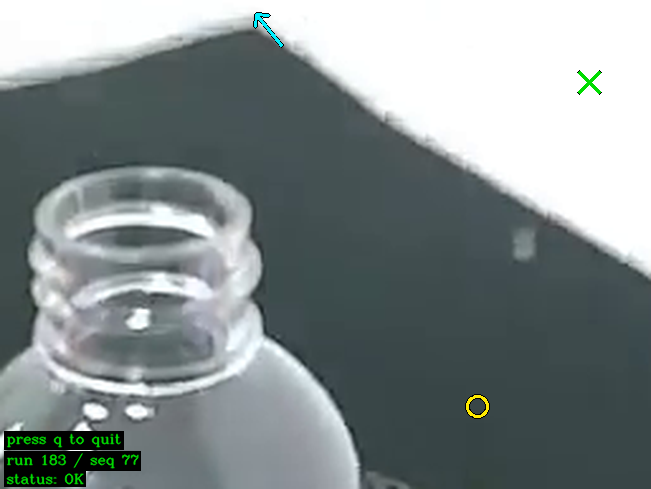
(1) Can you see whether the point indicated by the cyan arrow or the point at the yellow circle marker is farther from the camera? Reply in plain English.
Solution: The point indicated by the cyan arrow, I'd say.
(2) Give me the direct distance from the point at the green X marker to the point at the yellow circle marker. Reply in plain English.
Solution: Straight line: 164 millimetres.
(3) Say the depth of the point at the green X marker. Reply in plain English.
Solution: Its depth is about 453 millimetres.
